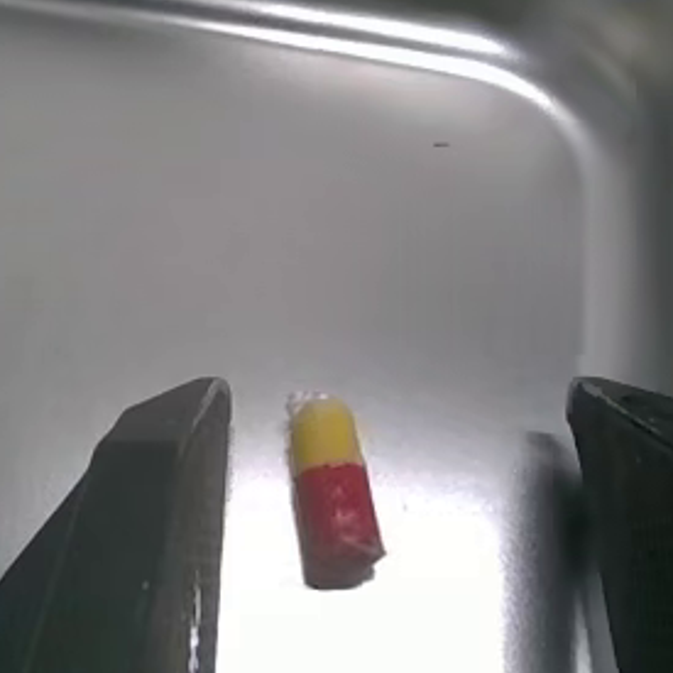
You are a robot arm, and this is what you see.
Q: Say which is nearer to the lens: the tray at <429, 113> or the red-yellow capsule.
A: the red-yellow capsule
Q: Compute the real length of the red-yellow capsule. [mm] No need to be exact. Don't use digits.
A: twenty-one millimetres
